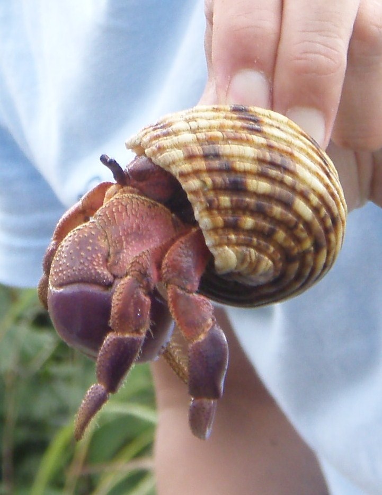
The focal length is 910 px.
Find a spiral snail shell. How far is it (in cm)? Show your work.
Position in the image: (253, 197)
Edge pixels: (188, 110), (313, 282)
Apparent size = sqrt((313 - 188)^2 + (282 - 110)^2) = 213 px
Physical size: about 5.6 cm
Distance from the camera = focal length * physical size / apparent size = 910 * 5.6 / 213 = 23.9 cm
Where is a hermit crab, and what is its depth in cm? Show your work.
Position in the image: (192, 246)
Edge pixels: (75, 429), (305, 134)
Apparent size = sqrt((305 - 75)^2 + (429 - 134)^2) = 374 px
Physical size: about 9.9 cm
Distance from the camera = focal length * physical size / apparent size = 910 * 9.9 / 374 = 24.1 cm
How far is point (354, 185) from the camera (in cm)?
30.7
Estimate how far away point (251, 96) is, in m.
0.251
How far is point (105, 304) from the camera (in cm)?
24.1
